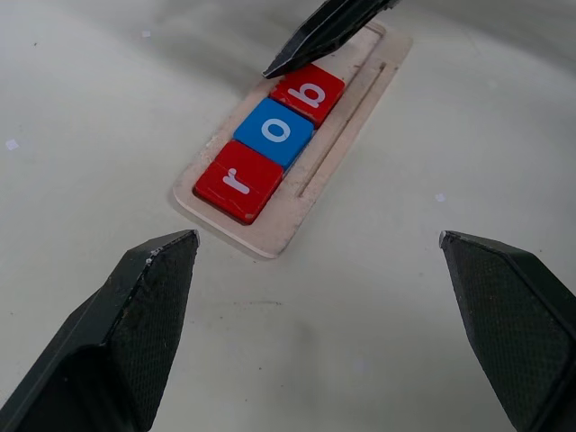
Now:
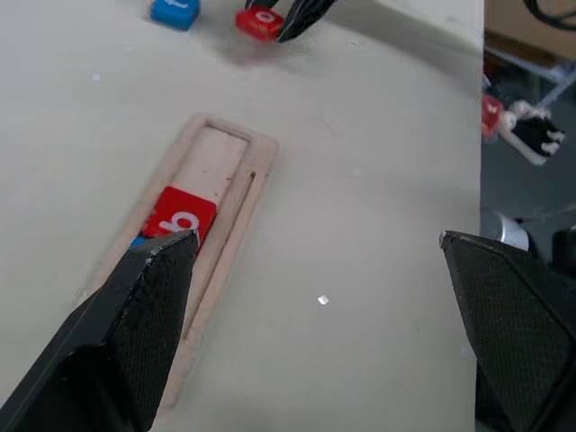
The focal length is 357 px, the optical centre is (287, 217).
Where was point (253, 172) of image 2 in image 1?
[383, 63]
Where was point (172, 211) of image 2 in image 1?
[301, 83]
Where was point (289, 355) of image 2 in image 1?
[397, 239]
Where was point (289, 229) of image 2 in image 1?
[412, 125]
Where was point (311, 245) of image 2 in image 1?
[434, 144]
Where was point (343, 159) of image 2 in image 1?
[479, 69]
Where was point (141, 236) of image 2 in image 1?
[270, 99]
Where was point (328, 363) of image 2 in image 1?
[436, 255]
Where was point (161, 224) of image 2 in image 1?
[289, 91]
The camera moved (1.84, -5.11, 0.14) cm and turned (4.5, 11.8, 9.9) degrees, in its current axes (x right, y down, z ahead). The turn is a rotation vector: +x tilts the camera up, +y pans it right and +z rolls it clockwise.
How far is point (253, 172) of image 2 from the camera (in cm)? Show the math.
Match in image 1: (383, 63)
Lens distortion: small
Corrected for the turn = (383, 63) rotated by (-4.5, -11.8, -9.9) degrees = (282, 91)
Disparity in y = 91 − 172 = -81 px
Pixels from centre = 91 − 217 = -126 px
Depth = (focal length × move down − pixels from centre × move ahead) / disparity = (357 × (-5.11) − (-126) × 0.14) / (-81) = (-1824.27 − (-17.64)) / (-81) = -1806.63 / (-81) = 22.3 cm
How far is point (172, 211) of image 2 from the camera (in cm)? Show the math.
Match in image 1: (301, 83)
Lens distortion: small
Corrected for the turn = (301, 83) rotated by (-4.5, -11.8, -9.9) degrees = (207, 118)
Disparity in y = 118 − 211 = -93 px
Pixels from centre = 118 − 217 = -99 px
Depth = (focal length × move down − pixels from centre × move ahead) / disparity = (357 × (-5.11) − (-99) × 0.14) / (-93) = (-1824.27 − (-13.86)) / (-93) = -1810.41 / (-93) = 19.5 cm
